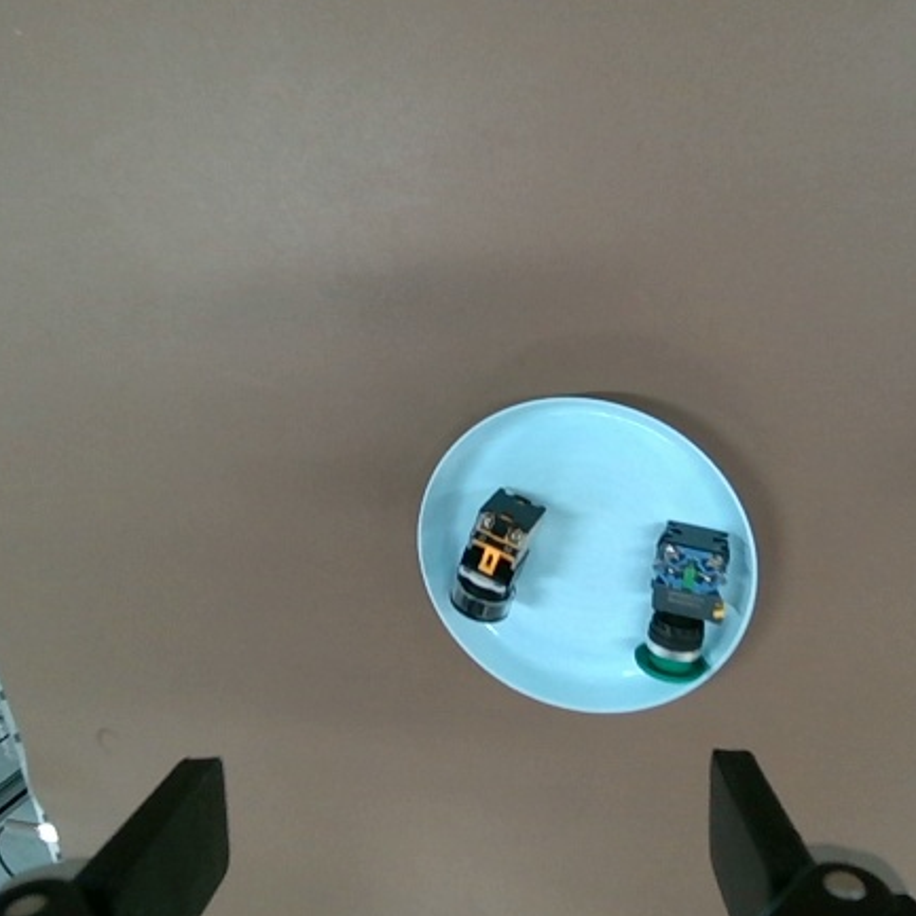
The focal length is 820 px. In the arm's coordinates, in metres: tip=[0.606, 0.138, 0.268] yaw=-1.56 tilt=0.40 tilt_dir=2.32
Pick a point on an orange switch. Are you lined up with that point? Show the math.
Orange switch: pixel (493, 555)
Spot straight below the gripper: (665, 398)
Error right in the picture ≈ -0.081 m
Error up in the picture ≈ -0.080 m
Picture right, in the arm's axes = (cos(yaw), sin(yaw)) = (cos(-1.56), sin(-1.56)) = (0.011, -1.000)
Picture up, in the arm's axes = (-sin(yaw), cos(yaw)) = (1.000, 0.011)
Move = error right · picture right + error up · picture up = -0.081 · (0.011, -1.000) + (-0.080) · (1.000, 0.011) = (-0.081, 0.080) m
Goal = tip + move = (0.606, 0.138) + (-0.081, 0.080) = (0.525, 0.218) m
Length of the move = √((-0.081)² + 0.080²) = 0.114 m
Lined up (within 0.02 m)? 0.114 ≥ 0.02, so no
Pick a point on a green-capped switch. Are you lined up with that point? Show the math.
Green-capped switch: pixel (686, 597)
Spot straight below the gripper: (665, 398)
Error right in the picture ≈ 0.019 m
Error up in the picture ≈ -0.093 m
Picture right, in the arm's axes = (cos(yaw), sin(yaw)) = (cos(-1.56), sin(-1.56)) = (0.011, -1.000)
Picture up, in the arm's axes = (-sin(yaw), cos(yaw)) = (1.000, 0.011)
Move = error right · picture right + error up · picture up = 0.019 · (0.011, -1.000) + (-0.093) · (1.000, 0.011) = (-0.093, -0.020) m
Goal = tip + move = (0.606, 0.138) + (-0.093, -0.020) = (0.513, 0.118) m
Length of the move = √((-0.093)² + (-0.020)²) = 0.095 m
Lined up (within 0.02 m)? 0.095 ≥ 0.02, so no
